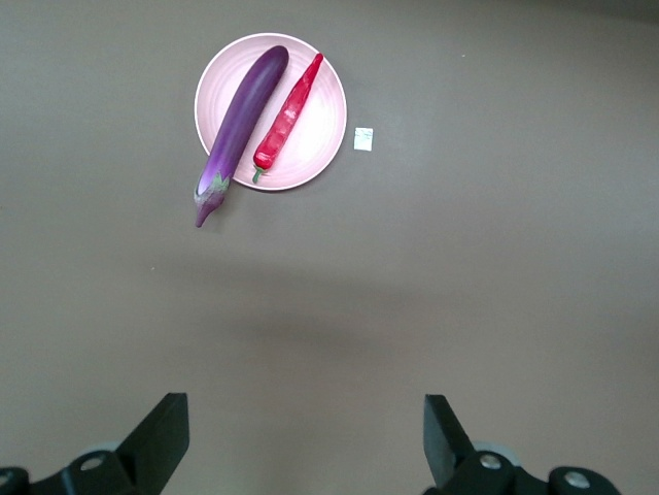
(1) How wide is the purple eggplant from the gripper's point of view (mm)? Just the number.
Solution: 36
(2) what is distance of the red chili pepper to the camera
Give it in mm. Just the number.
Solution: 523
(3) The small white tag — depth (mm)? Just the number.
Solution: 549
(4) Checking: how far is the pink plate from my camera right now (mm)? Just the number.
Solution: 539
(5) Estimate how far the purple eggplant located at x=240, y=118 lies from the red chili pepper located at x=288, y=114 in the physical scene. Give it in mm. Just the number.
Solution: 64
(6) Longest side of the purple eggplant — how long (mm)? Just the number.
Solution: 236
